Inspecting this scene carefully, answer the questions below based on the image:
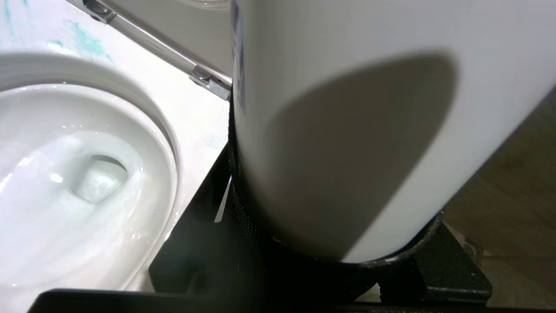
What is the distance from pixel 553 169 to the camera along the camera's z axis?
0.611 metres

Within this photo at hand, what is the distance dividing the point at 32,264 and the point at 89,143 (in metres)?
0.186

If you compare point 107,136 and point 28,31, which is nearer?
point 28,31

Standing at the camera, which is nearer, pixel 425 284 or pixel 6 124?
pixel 425 284

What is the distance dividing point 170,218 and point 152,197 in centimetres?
11.8

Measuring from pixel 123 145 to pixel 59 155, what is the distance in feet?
0.308

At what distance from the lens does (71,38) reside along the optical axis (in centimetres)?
33.0

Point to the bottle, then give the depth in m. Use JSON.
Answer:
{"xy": [347, 109], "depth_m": 0.049}

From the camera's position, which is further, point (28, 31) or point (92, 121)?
point (92, 121)

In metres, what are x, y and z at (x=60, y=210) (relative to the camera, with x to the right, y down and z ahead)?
(-0.341, 0.082, 0.430)

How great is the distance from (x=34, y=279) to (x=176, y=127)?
0.917ft

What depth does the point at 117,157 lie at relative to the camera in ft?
1.547

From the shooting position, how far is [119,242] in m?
0.402

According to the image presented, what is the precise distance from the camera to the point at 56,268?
1.247ft

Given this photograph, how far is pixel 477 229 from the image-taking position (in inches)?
37.13

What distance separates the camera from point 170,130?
34.8 cm

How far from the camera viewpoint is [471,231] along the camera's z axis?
3.182 feet

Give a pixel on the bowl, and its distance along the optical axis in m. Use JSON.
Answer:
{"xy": [65, 195], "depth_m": 0.443}

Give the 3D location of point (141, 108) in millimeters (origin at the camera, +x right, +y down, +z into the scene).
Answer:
(-192, -70, 390)
